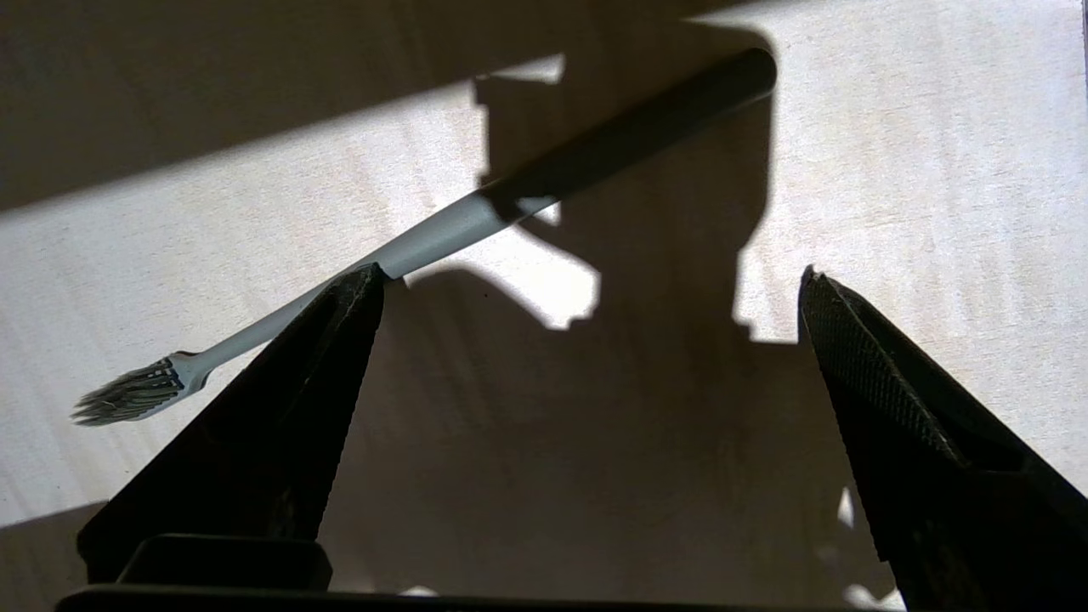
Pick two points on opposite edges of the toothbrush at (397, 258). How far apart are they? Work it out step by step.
Actual span ≈ 19.9 cm
Endpoints: (79, 424), (775, 62)
Apparent span = √((775 − 79)² + (424 − 62)²) = 785 px
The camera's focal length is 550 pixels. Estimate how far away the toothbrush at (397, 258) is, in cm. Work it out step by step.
Depth = focal length × actual span ÷ apparent span = 550 × 19.9 ÷ 785 = 13.9 cm
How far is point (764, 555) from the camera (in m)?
0.145
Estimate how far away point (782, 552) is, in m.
0.144
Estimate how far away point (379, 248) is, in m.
0.133
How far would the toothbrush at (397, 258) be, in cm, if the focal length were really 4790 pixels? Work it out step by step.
Depth = focal length × actual span ÷ apparent span = 4790 × 19.9 ÷ 785 = 121.4 cm
